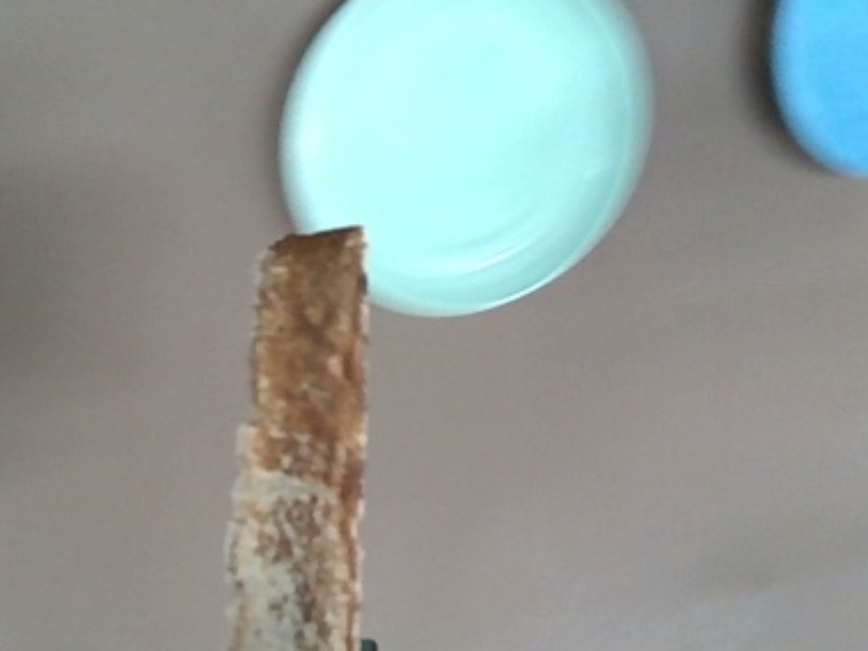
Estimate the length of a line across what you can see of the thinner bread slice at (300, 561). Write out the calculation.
Actual size ≈ 1.6 cm
Opposite edges: (227, 560), (357, 563)
Size in pixels = sqrt((357 - 227)^2 + (563 - 560)^2) = 130 px
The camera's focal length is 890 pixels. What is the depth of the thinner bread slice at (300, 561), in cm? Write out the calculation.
Depth = focal length * actual size / size in pixels = 890 * 1.6 / 130 = 11.0 cm
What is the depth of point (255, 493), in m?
0.11
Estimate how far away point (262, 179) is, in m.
0.48
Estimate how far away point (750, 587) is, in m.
0.73
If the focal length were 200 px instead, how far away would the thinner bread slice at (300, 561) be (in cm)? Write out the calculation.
Depth = focal length * actual size / size in pixels = 200 * 1.6 / 130 = 2.5 cm
